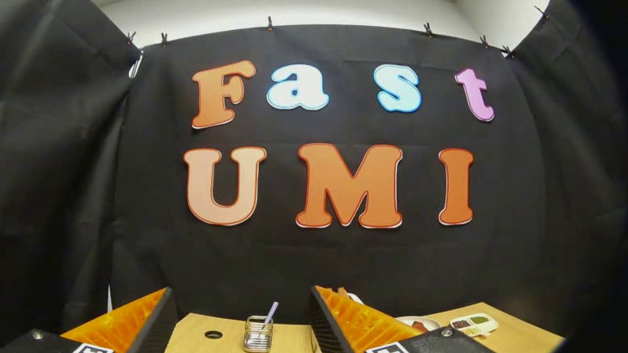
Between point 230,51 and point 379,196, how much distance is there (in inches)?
36.48

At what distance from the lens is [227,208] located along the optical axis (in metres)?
0.85

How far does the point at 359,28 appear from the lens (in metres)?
1.09

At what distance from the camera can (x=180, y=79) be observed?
3.216ft

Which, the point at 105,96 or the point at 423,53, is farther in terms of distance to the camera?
the point at 423,53

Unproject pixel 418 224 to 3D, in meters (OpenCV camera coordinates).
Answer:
(0.368, 0.181, 0.859)

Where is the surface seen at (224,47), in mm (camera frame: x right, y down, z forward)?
(-371, -686, 1037)

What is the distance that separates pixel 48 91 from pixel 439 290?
1.54 meters

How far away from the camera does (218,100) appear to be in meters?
0.95

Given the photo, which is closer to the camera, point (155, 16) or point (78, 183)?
point (78, 183)

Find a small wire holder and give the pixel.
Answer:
(257, 333)

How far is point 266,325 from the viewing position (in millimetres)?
616

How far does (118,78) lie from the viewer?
85.1 cm

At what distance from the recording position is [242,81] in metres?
0.98

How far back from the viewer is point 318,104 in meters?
0.95

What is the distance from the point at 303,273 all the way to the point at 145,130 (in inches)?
34.46

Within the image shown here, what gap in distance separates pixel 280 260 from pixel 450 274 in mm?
639

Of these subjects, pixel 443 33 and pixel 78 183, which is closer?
pixel 78 183
